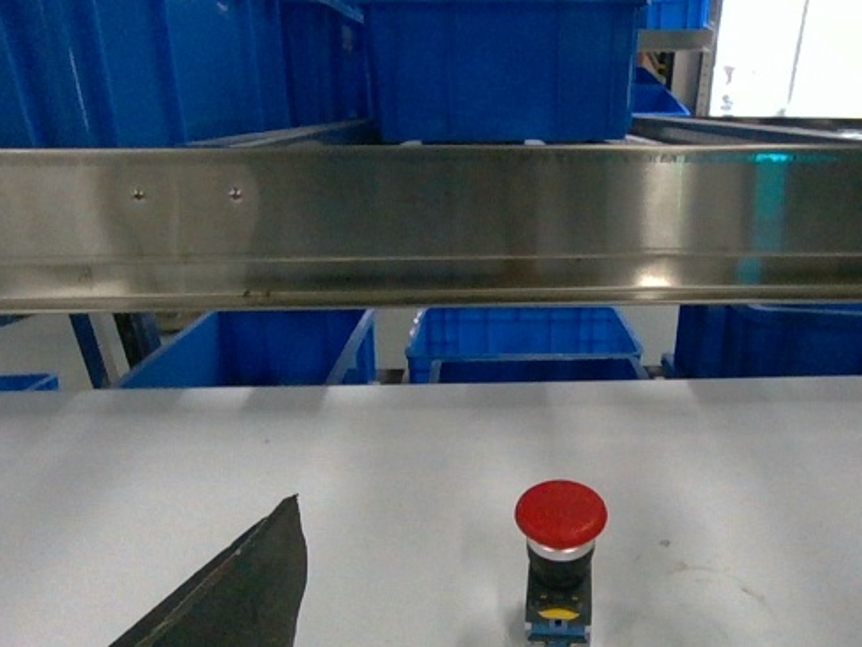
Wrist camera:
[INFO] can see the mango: no
[INFO] red button pixel: x=559, y=564
